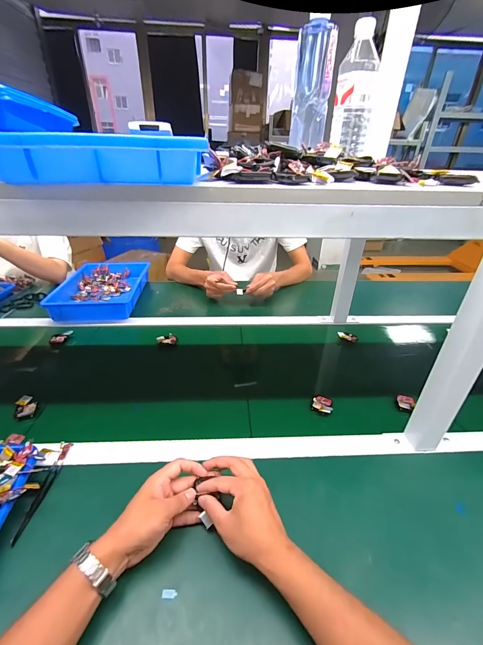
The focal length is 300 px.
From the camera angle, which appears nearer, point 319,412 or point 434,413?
point 434,413

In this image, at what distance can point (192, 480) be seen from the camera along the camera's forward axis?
16.32 inches

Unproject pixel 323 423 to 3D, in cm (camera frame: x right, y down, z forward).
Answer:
(15.8, 19.7, 57.5)

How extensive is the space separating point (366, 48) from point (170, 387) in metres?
1.187

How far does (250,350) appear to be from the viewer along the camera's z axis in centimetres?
119.1

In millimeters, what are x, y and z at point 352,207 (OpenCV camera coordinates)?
(128, -133, 342)

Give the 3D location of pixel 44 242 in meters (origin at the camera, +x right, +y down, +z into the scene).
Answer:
(-0.704, -0.284, 1.056)

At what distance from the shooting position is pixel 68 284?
976 millimetres

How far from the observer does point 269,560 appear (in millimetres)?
325

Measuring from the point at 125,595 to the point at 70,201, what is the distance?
1.493 ft

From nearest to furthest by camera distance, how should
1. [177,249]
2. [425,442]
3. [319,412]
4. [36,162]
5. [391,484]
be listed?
1. [36,162]
2. [391,484]
3. [425,442]
4. [319,412]
5. [177,249]

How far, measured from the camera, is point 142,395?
53.06 inches

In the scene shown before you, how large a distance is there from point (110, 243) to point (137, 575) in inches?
99.93

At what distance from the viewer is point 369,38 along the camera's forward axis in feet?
1.642

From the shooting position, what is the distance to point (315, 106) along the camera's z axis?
1.654 ft

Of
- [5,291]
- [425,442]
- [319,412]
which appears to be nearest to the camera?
[425,442]

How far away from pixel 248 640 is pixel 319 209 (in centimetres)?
47.8

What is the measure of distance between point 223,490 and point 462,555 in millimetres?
312

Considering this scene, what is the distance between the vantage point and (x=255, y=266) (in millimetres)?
1203

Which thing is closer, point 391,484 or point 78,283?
point 391,484

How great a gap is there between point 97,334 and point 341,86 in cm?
79.2

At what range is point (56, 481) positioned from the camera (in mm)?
456

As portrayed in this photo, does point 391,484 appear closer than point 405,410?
Yes
